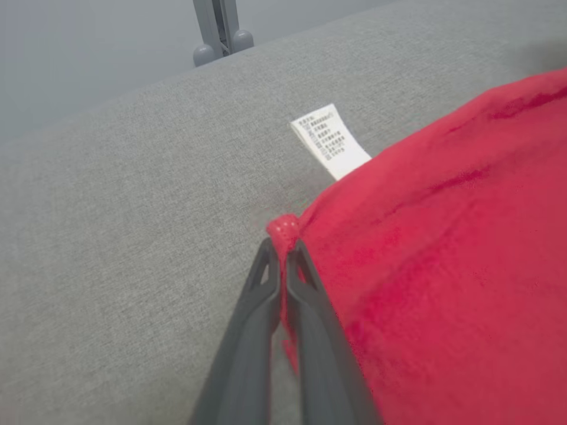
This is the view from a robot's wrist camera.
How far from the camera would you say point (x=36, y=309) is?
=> Roughly 154 mm
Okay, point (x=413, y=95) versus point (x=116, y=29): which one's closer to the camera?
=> Point (x=413, y=95)
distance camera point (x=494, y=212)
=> Roughly 153 mm
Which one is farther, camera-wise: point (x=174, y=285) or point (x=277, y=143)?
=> Point (x=277, y=143)
